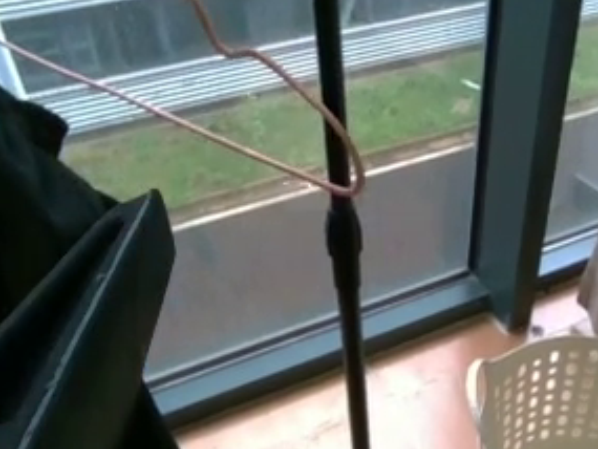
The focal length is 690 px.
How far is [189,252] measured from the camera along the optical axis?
141.4 cm

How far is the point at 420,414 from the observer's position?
141.1 cm

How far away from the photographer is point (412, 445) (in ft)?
4.43

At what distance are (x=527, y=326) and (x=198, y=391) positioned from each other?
779 millimetres

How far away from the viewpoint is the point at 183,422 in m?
1.47

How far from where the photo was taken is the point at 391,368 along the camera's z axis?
5.017 ft

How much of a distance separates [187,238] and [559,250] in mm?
950

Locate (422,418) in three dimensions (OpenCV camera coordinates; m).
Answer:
(0.264, 0.412, 1.404)

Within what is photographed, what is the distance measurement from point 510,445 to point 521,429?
0.145 ft

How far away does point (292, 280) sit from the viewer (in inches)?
60.86

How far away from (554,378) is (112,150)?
2.897 feet

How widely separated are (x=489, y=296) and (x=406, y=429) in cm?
42.5

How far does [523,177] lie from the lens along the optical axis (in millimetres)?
1383

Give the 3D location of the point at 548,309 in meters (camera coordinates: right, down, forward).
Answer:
(0.622, 0.212, 1.624)

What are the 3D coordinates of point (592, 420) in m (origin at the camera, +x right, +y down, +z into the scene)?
(0.538, 0.360, 1.176)

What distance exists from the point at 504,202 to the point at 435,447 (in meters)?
0.55

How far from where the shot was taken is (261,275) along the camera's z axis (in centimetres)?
150.9

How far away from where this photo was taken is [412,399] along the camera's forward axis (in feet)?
4.74

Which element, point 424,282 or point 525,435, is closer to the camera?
point 525,435
